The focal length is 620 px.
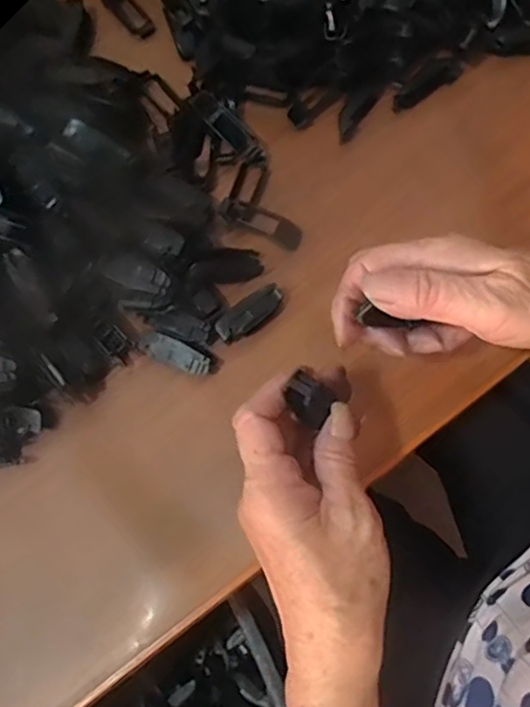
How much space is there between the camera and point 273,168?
45.4 centimetres

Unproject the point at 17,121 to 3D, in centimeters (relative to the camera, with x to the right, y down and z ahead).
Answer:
(-16.7, -15.7, 43.6)

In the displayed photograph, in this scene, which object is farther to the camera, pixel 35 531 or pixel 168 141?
pixel 168 141

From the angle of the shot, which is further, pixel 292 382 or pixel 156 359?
pixel 156 359

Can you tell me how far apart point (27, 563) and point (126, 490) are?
0.072 metres

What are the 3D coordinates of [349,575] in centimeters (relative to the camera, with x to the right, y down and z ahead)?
(3.6, 9.4, 25.8)

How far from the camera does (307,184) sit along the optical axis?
447mm

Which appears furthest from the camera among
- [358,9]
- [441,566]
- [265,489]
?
[441,566]

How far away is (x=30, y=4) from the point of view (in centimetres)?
50.3

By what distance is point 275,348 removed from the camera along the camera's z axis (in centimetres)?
40.6

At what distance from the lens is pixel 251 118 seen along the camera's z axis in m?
0.468

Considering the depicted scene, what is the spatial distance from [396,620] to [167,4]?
0.542m

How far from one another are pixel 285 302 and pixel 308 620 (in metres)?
0.215

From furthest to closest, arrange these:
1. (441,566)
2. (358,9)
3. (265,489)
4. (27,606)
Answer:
(441,566) > (358,9) > (27,606) > (265,489)

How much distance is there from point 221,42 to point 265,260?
0.544 ft

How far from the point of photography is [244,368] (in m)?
0.402

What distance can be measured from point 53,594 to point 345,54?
40.0cm

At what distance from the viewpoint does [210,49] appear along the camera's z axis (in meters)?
0.461

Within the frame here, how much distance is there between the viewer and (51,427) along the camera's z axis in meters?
0.398

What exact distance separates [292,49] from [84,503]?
1.072ft

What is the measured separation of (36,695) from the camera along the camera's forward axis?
35.1 centimetres

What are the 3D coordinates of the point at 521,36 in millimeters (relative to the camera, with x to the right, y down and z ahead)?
(186, -229, 451)

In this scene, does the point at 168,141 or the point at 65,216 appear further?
the point at 168,141
